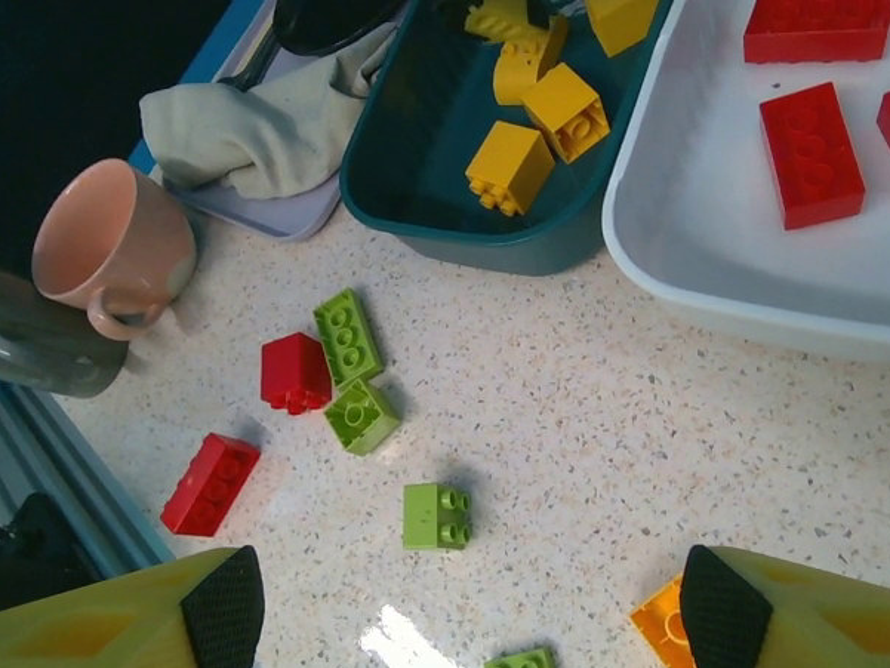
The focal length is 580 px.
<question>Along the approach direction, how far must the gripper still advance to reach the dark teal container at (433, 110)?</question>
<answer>About 36.7 centimetres.</answer>
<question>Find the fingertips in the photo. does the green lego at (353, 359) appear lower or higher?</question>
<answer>Higher.</answer>
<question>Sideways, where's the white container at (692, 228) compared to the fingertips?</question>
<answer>11.8 centimetres right.</answer>
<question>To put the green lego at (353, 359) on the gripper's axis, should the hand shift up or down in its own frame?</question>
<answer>Down.</answer>
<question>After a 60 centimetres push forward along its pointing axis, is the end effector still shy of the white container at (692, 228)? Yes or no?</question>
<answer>No.</answer>
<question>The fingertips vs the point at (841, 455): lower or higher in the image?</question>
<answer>Lower.</answer>
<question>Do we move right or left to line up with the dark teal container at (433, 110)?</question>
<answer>Left.</answer>
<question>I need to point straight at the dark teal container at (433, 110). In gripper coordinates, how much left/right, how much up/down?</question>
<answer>2.4 centimetres left, 5.1 centimetres up.</answer>
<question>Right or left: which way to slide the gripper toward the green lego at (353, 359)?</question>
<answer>Left.</answer>
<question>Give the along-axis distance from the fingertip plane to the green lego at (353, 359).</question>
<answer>About 26.2 centimetres.</answer>
